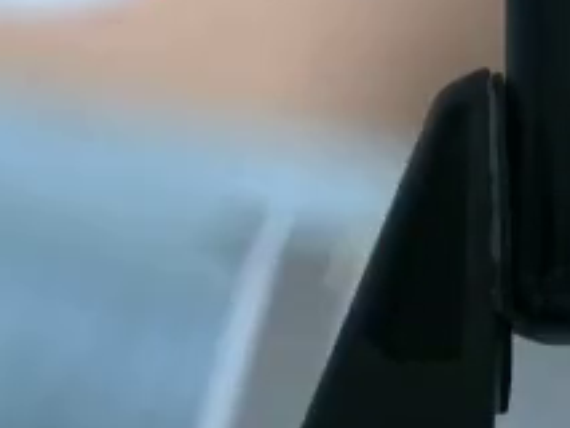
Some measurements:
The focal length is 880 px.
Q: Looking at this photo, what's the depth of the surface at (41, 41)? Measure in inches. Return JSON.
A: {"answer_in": 11.3}
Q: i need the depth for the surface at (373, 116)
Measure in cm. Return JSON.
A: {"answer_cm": 24.5}
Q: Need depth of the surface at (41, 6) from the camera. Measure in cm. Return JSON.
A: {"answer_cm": 29.1}
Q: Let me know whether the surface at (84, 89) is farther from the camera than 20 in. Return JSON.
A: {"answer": false}
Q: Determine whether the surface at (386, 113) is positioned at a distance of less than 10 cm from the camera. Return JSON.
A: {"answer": false}
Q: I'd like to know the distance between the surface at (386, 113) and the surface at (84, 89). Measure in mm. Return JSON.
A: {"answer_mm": 95}
